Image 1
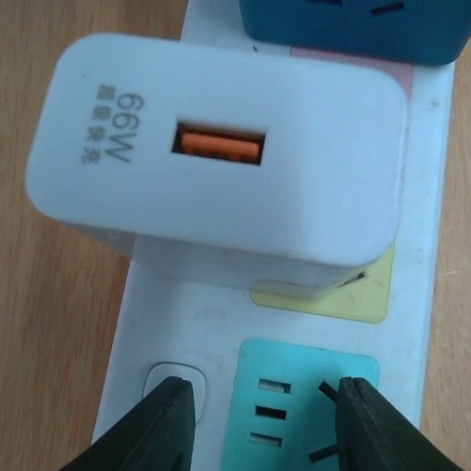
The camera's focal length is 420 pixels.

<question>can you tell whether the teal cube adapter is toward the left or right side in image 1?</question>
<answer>Right.</answer>
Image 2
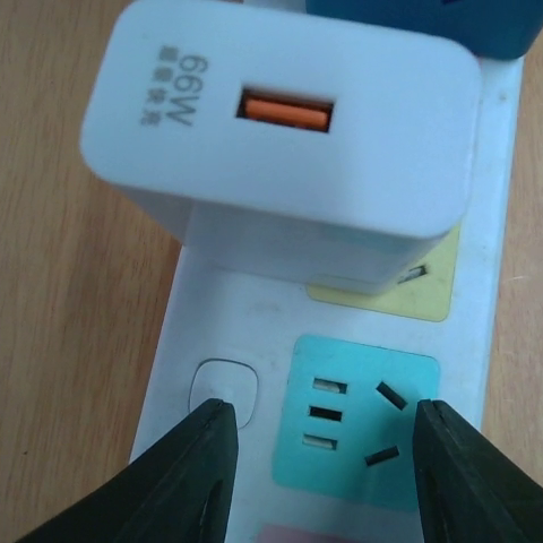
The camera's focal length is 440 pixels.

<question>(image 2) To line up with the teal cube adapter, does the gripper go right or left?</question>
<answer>Right.</answer>
